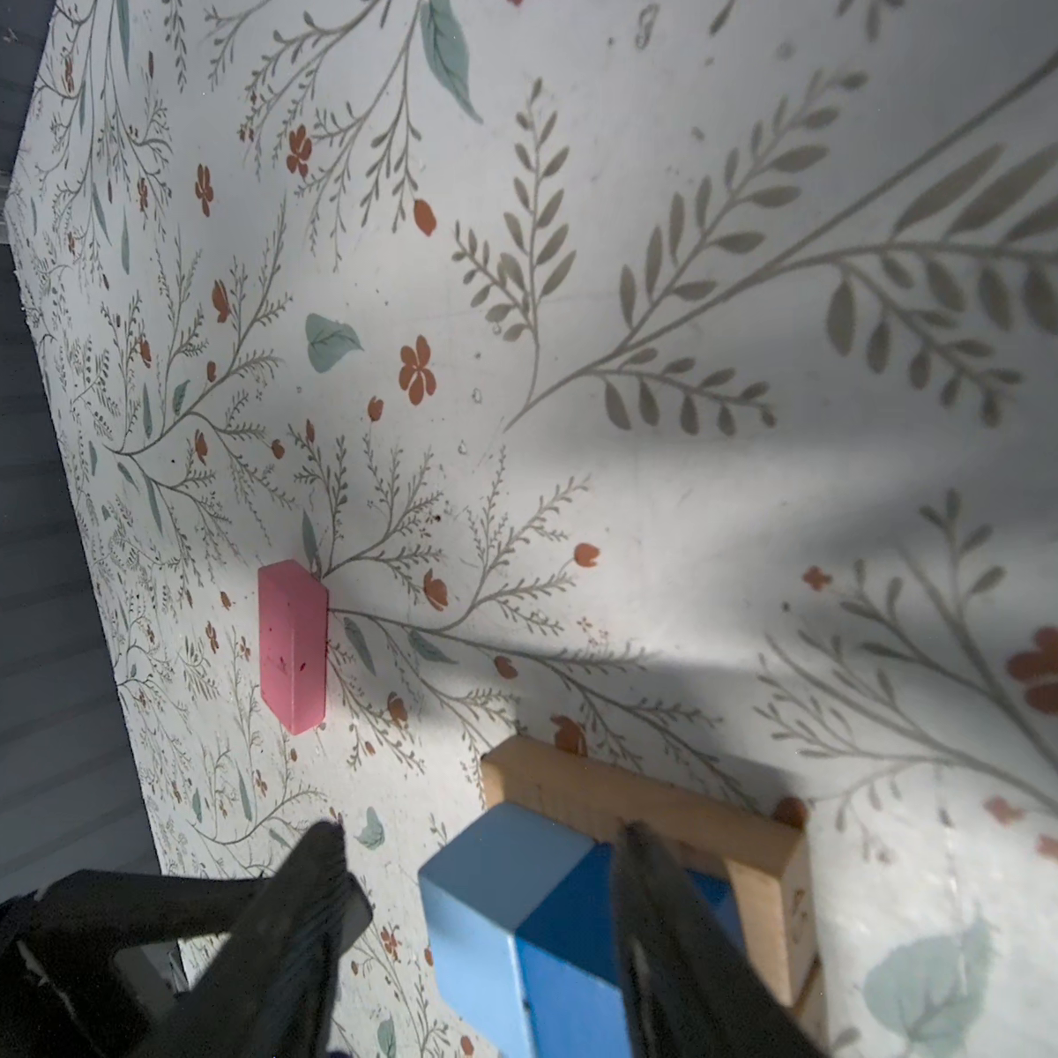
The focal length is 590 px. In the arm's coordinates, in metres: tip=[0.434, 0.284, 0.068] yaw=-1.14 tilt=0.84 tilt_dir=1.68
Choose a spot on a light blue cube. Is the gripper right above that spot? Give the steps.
Light blue cube: at (507, 861)
Spot straight below the gripper: (654, 716)
Error right in the picture ≈ -0.016 m
Error up in the picture ≈ -0.028 m
Picture right, in the arm's axes = (cos(yaw), sin(yaw)) = (cos(-1.14), sin(-1.14)) = (0.418, -0.909)
Picture up, in the arm's axes = (-sin(yaw), cos(yaw)) = (0.909, 0.418)
Move = error right × picture right + error up × picture up = -0.016 × (0.418, -0.909) + (-0.028) × (0.909, 0.418) = (-0.032, 0.003) m
New position = tip + move = (0.434, 0.284) + (-0.032, 0.003) = (0.402, 0.287) m
Distance to move = √((-0.032)² + 0.003²) = 0.032 m
Lined up (within 0.02 m)? 0.032 ≥ 0.02, so no
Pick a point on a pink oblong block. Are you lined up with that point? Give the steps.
Pink oblong block: at (290, 592)
Spot straight below the gripper: (654, 716)
Error right in the picture ≈ -0.143 m
Error up in the picture ≈ -0.007 m (measured in the arm's xy plane; from this camera angle, the point appears above the landing spot)
Picture right, in the arm's axes = (cos(yaw), sin(yaw)) = (cos(-1.14), sin(-1.14)) = (0.418, -0.909)
Picture up, in the arm's axes = (-sin(yaw), cos(yaw)) = (0.909, 0.418)
Move = error right × picture right + error up × picture up = -0.143 × (0.418, -0.909) + (-0.007) × (0.909, 0.418) = (-0.066, 0.127) m
New position = tip + move = (0.434, 0.284) + (-0.066, 0.127) = (0.368, 0.411) m
Distance to move = √((-0.066)² + 0.127²) = 0.143 m
Lined up (within 0.02 m)? 0.143 ≥ 0.02, so no
